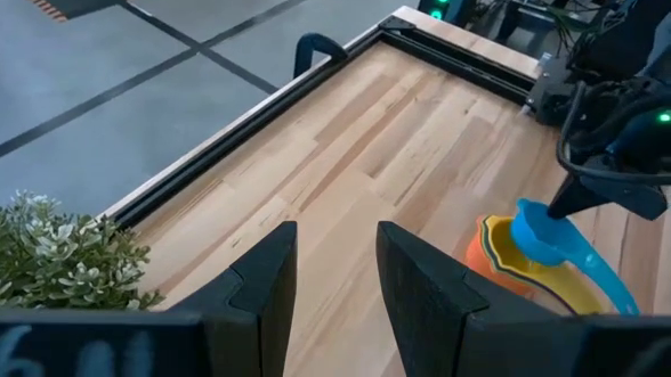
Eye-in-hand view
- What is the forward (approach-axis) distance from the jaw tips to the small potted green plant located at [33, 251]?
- approximately 7.5 centimeters
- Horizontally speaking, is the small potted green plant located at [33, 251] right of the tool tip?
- no
